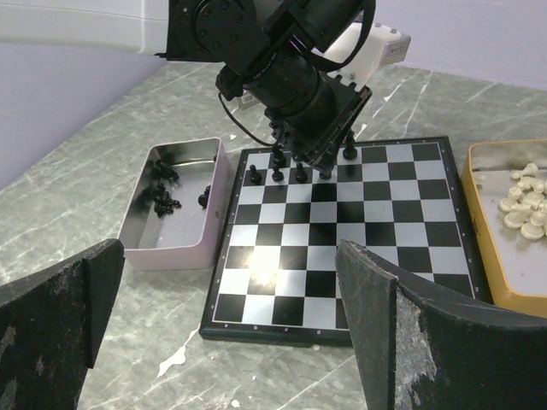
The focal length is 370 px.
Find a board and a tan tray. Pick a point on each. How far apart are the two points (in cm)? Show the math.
Board: pixel (388, 205), depth ≈ 43.5 cm
Tan tray: pixel (541, 272), depth ≈ 36.0 cm
Offset across the image ≈ 13.9 cm
Depth offset = 43.5 - 36.0 = 7.5 cm
Total distance = √(offset across the image² + depth offset²) = √(13.9² + 7.5²) = 15.8 cm
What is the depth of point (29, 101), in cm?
68.0
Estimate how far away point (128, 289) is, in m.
0.47
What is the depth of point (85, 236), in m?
0.55
